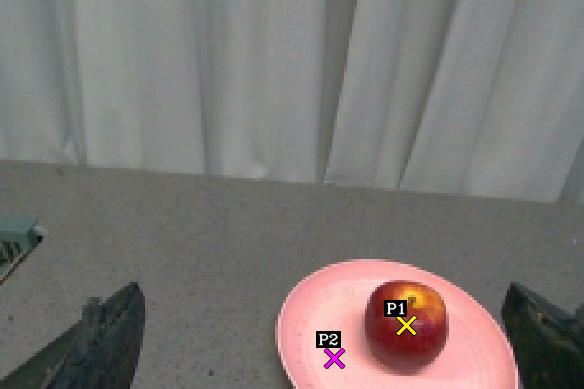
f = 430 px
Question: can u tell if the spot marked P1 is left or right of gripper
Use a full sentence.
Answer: Aligning the TCP with the spot marked P1 requires a shift to the right.

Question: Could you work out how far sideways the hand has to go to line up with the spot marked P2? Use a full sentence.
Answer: The horizontal offset in the image from the tool tip to the spot marked P2 is 0.044 m to the right.

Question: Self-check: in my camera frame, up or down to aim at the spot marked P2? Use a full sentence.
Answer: For pointing at the spot marked P2, the required shift in the wrist image is down.

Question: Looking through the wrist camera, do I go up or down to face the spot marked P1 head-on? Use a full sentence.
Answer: To point straight at the spot marked P1, the robot's hand shifts in its camera picture down.

